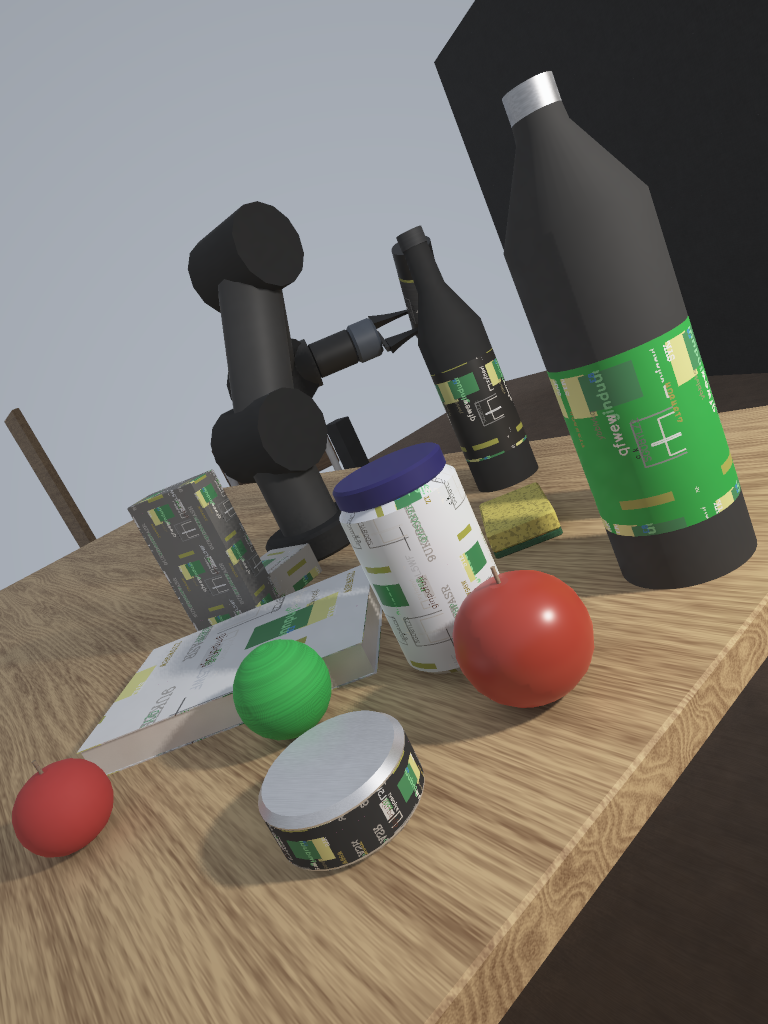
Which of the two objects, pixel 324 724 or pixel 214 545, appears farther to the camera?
pixel 214 545

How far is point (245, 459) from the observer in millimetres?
807

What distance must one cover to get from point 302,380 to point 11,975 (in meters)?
0.812

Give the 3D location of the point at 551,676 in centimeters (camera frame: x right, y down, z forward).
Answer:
(8.6, 8.5, 34.5)

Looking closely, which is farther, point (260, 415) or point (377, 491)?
point (260, 415)

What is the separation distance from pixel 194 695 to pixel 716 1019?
0.889m

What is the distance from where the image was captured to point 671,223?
3.470 metres

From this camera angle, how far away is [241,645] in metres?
0.585

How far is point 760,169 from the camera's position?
2866 millimetres

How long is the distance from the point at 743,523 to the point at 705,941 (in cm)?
89.6

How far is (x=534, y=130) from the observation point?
1.235 ft

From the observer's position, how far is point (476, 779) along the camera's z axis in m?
0.344

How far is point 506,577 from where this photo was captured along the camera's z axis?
37.4cm

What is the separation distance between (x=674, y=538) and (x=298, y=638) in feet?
0.966

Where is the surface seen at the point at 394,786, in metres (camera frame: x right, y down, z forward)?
(0.005, 0.134, 0.328)

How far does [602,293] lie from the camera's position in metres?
0.373

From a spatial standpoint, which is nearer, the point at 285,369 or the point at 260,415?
the point at 260,415
